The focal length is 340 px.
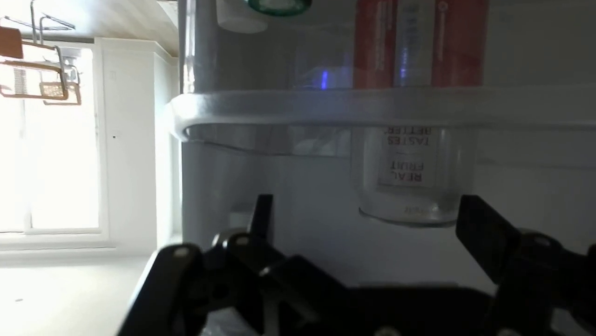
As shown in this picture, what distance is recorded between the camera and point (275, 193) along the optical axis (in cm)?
25.7

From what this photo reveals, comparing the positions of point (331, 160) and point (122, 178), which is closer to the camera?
point (331, 160)

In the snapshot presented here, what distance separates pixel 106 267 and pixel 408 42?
4.61m

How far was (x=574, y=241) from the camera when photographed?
22.1 cm

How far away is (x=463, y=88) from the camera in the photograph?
0.408 ft

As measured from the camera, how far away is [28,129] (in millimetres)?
3670

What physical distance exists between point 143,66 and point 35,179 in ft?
6.04

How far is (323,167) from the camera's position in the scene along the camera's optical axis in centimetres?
24.8

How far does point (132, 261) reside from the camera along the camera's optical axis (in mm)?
4092

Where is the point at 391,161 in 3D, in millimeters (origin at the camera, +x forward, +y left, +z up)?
(164, -43, 3)

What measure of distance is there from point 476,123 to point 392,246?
0.14m

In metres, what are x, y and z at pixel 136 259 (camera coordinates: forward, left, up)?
(4.140, 1.991, -1.098)

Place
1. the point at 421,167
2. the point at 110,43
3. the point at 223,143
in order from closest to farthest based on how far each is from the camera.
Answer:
the point at 421,167 → the point at 223,143 → the point at 110,43

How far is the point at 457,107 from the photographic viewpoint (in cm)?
12.5

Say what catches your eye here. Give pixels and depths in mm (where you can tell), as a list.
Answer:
- clear door bin [298,107]
- drink can [409,158]: 160 mm

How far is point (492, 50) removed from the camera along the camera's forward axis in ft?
0.72

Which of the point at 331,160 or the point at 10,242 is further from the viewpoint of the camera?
the point at 10,242

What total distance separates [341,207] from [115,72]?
3.94 m
